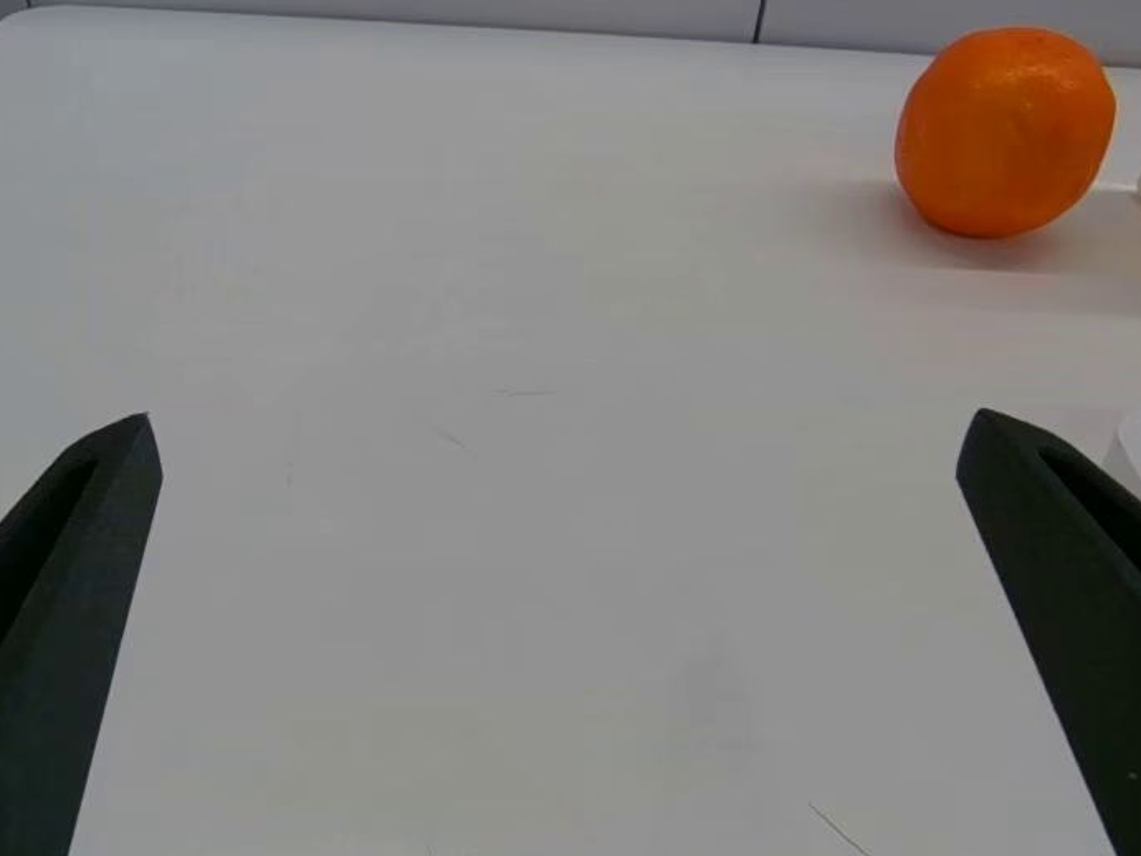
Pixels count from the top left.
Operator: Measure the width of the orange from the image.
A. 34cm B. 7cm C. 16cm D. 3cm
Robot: B
